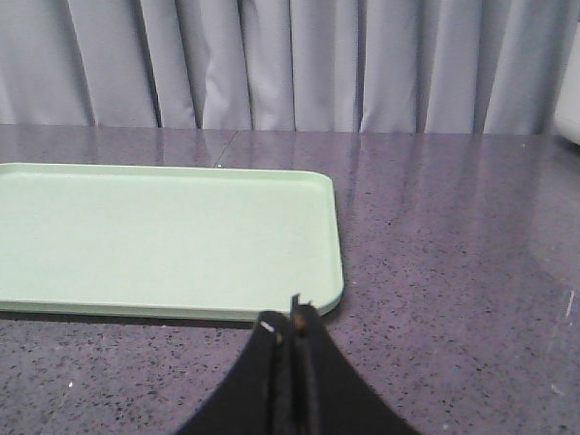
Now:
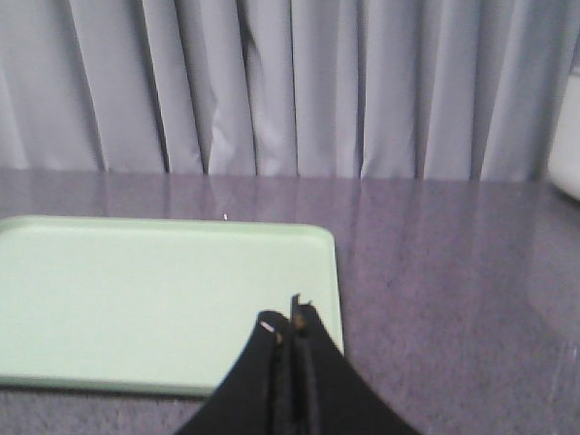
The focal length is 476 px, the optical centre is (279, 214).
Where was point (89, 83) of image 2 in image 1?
[77, 32]
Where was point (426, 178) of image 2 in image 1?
[427, 131]
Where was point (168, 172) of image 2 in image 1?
[160, 127]
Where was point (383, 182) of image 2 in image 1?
[383, 135]
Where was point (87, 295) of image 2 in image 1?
[73, 232]
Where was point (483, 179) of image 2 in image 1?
[486, 132]
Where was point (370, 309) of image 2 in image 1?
[370, 245]
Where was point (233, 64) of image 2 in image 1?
[227, 10]
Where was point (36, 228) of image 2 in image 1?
[21, 173]
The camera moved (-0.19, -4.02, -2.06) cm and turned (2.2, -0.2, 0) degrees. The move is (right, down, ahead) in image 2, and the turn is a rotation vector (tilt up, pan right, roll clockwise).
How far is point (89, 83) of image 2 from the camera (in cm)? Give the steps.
Match in image 1: (77, 32)
Lens distortion: small
With the camera's turn undone = (77, 32) rotated by (-2.2, 0.2, 0) degrees = (82, 53)
Shift in y = 53 − 83 = -30 px
Pixels from centre = 53 − 214 = -161 px
Depth = (focal length × move down − pixels from centre × move ahead) / shift = (476 × (-4.02) − (-161) × (-2.06)) / (-30) = (-1913.52 − 331.66) / (-30) = -2245.18 / (-30) = 74.8 cm
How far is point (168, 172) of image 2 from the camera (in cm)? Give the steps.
Match in image 1: (160, 127)
Lens distortion: small
With the camera's turn undone = (160, 127) rotated by (-2.2, 0.2, 0) degrees = (163, 146)
Shift in y = 146 − 172 = -26 px
Pixels from centre = 146 − 214 = -68 px
Depth = (focal length × move down − pixels from centre × move ahead) / shift = (476 × (-4.02) − (-68) × (-2.06)) / (-26) = (-1913.52 − 140.08) / (-26) = -2053.6 / (-26) = 79.0 cm
